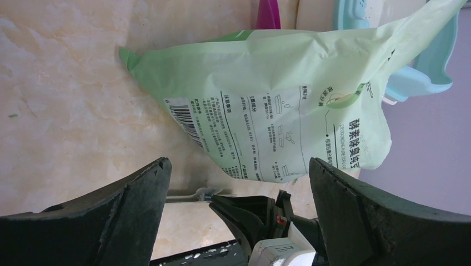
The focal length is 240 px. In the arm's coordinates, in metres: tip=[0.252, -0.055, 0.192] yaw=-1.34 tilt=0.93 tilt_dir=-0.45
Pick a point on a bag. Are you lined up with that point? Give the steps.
Bag: pixel (270, 95)
Where the gripper would land if lowered straight down: (139, 125)
Offset right in the picture ~ 0.081 m
Offset up in the picture ~ 0.039 m
Picture right, in the arm's axes = (cos(yaw), sin(yaw)) = (cos(-1.34), sin(-1.34)) = (0.229, -0.973)
Picture up, in the arm's axes = (-sin(yaw), cos(yaw)) = (0.973, 0.229)
Move = offset right * picture right + offset up * picture up = 0.081 * (0.229, -0.973) + 0.039 * (0.973, 0.229) = (0.056, -0.070) m
New position = tip + move = (0.252, -0.055) + (0.056, -0.070) = (0.308, -0.125) m
Length of the move = sqrt(0.056**2 + (-0.070)**2) = 0.090 m
Lined up (within 0.02 m)? 0.090 >= 0.02, so no
